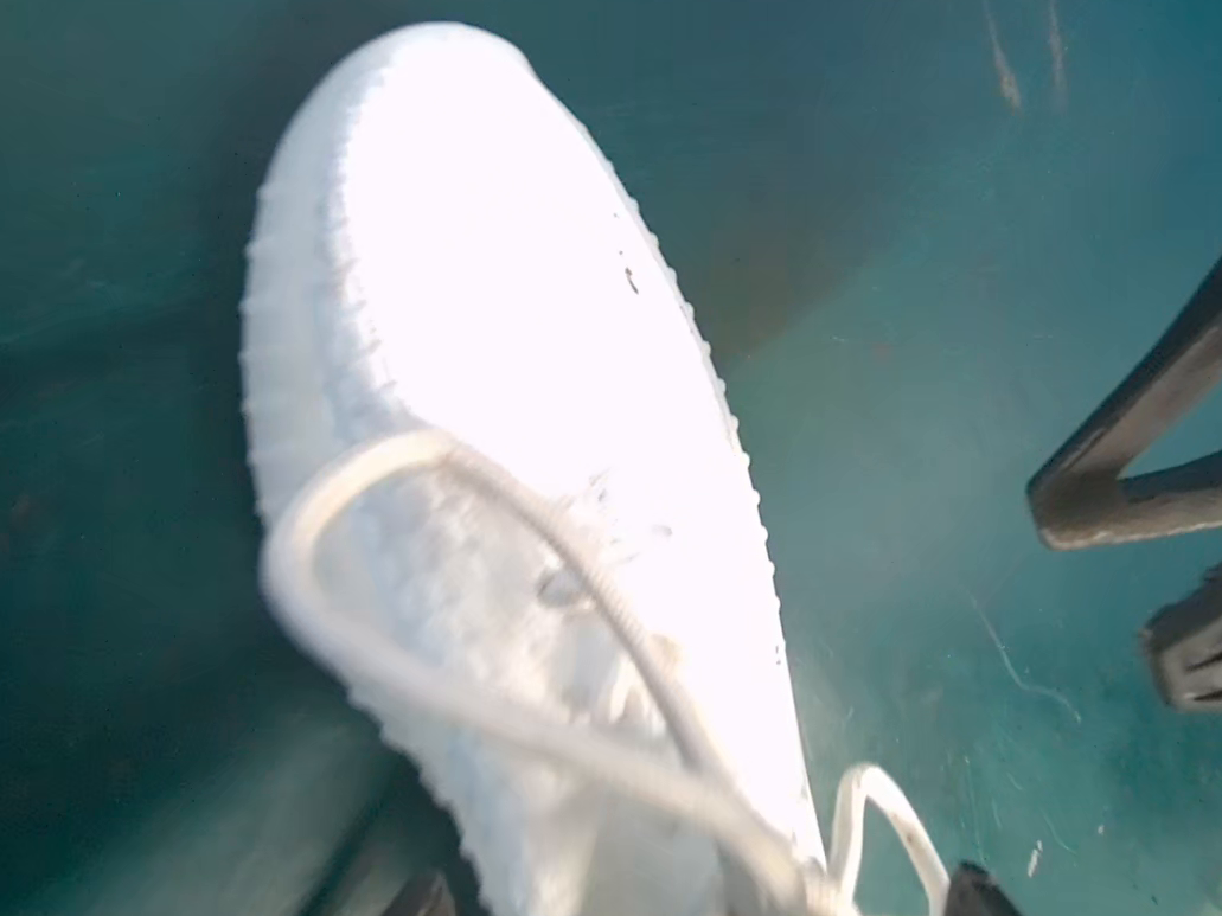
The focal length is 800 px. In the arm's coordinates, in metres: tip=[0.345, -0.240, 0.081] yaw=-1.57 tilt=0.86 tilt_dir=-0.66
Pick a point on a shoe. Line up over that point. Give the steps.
Shoe: pixel (517, 567)
Where the gripper would land: (566, 823)
Gap right in the image: about -0.007 m
Gap up in the image: about 0.035 m
Image right, in the arm's axes = (cos(yaw), sin(yaw)) = (cos(-1.57), sin(-1.57)) = (0.001, -1.000)
Image up, in the arm's axes = (-sin(yaw), cos(yaw)) = (1.000, 0.001)
Move = gap right * image right + gap up * image up = -0.007 * (0.001, -1.000) + 0.035 * (1.000, 0.001) = (0.035, 0.007) m
Target = tip + move = (0.345, -0.240) + (0.035, 0.007) = (0.380, -0.233) m
Length of the move = sqrt(0.035^2 + 0.007^2) = 0.036 m
Lined up already (within 0.02 m)? 0.036 >= 0.02, so no
